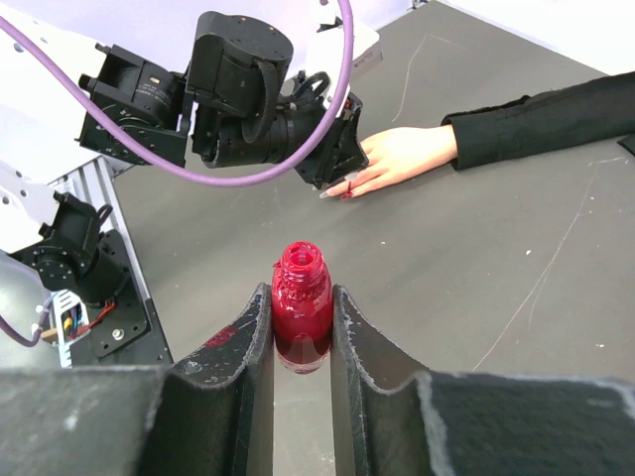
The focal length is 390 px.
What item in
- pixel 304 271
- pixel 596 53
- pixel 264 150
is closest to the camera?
pixel 304 271

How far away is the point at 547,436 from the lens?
1.45 inches

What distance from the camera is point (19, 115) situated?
61.6 cm

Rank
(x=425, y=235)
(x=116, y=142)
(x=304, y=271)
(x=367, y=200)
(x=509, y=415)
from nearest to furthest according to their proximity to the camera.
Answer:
1. (x=509, y=415)
2. (x=304, y=271)
3. (x=116, y=142)
4. (x=425, y=235)
5. (x=367, y=200)

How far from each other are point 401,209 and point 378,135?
4.51 inches

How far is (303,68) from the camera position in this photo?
0.753m

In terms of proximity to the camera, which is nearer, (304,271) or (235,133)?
(304,271)

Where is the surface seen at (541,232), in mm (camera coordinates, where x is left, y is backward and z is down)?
(-255, -439, -10)

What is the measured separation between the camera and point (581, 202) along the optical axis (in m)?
0.448

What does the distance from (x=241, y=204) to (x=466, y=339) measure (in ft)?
1.150

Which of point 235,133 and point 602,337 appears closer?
point 235,133

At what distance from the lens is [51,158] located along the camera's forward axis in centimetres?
68.2

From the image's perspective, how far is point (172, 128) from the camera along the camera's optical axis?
302 mm

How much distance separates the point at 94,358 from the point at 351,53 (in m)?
0.457

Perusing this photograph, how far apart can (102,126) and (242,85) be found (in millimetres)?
100

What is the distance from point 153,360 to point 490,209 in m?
0.443

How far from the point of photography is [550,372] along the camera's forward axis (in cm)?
35.9

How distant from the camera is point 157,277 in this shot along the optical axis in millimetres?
531

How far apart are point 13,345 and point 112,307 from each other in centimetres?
15.2

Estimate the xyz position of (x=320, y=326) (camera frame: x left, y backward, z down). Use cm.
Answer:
(-0.1, -12.4, 2.7)

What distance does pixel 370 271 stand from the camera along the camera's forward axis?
1.511 feet

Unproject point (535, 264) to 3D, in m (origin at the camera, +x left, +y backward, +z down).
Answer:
(-0.237, -0.420, 0.025)

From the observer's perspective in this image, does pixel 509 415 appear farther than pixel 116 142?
No
